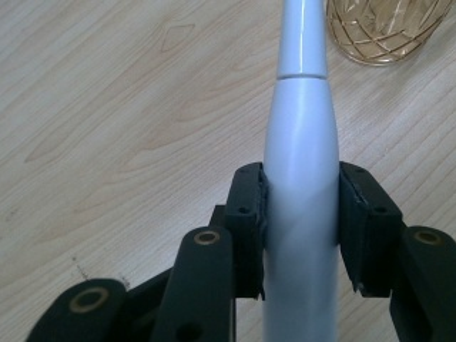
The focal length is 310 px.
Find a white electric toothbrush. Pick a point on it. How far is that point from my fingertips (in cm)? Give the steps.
Where the fingertips would meet: pixel (294, 191), depth ≈ 11.4 cm
White electric toothbrush: pixel (302, 153), depth ≈ 8.8 cm
Forward = object depth − fingertip depth = 8.8 − 11.4 = -2.6 cm
Right of the fingertips ≈ 0.0 cm
Down from the fingertips ≈ -1.3 cm
Straight-line distance = √(forward² + right² + down²) = √((-2.6)² + 0.0² + (-1.3)²) = 2.9 cm
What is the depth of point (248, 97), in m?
0.213
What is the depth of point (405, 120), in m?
0.199
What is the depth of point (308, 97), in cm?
8.8
